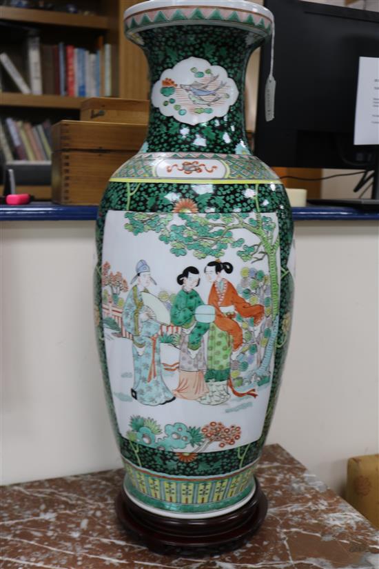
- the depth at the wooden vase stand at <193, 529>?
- I'd say 1.35 metres.
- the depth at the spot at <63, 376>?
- I'd say 1.58 metres.
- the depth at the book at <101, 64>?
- I'd say 3.19 metres.
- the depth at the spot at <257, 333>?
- I'd say 1.30 metres.
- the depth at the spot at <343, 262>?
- I'd say 1.72 metres.
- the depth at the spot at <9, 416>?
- I'd say 1.56 metres.
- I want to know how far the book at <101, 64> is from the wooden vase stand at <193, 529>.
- The distance is about 2.18 metres.
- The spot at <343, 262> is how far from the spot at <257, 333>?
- Estimated: 0.48 metres.
